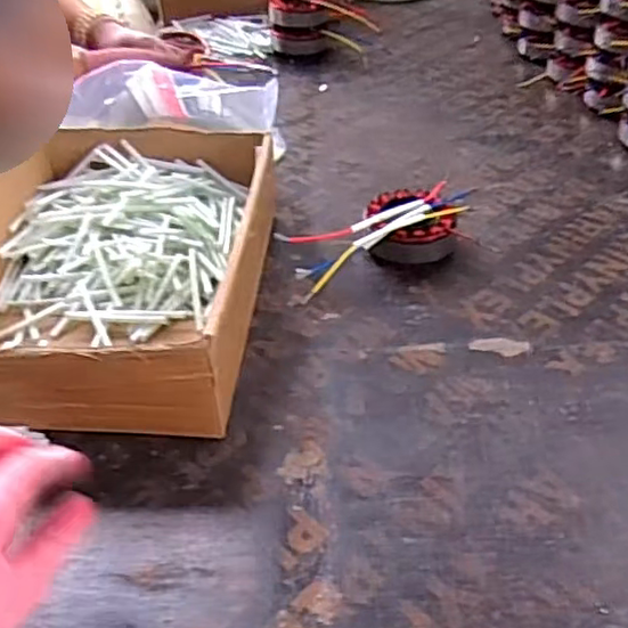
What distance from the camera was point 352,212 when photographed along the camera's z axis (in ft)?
2.39

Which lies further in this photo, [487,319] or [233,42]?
[233,42]

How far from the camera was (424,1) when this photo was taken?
4.228 ft

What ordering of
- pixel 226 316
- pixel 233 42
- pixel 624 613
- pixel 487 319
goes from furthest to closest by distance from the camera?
pixel 233 42 > pixel 487 319 > pixel 226 316 > pixel 624 613

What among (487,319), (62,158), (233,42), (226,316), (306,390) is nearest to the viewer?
(226,316)

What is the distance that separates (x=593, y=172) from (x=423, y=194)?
229mm

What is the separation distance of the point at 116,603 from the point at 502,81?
32.53 inches

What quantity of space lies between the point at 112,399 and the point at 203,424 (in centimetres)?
6.3

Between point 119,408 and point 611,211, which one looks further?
point 611,211

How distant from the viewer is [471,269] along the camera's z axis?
0.65m

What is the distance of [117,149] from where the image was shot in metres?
0.69

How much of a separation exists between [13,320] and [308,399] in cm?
26.3

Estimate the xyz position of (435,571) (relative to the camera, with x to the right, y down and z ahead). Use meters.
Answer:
(0.072, 0.152, 0.422)

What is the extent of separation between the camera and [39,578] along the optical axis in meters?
0.33

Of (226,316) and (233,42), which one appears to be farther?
(233,42)

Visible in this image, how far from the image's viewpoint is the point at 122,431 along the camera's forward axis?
51.5 cm

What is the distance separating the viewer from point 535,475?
0.47 meters

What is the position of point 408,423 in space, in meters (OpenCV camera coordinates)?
(0.068, 0.078, 0.511)

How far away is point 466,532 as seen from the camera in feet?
1.44

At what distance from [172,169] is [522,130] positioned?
44.0 centimetres

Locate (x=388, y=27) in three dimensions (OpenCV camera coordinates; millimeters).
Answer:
(116, -449, 1111)

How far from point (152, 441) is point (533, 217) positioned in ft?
1.44

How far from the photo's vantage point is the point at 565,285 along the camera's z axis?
2.059 feet
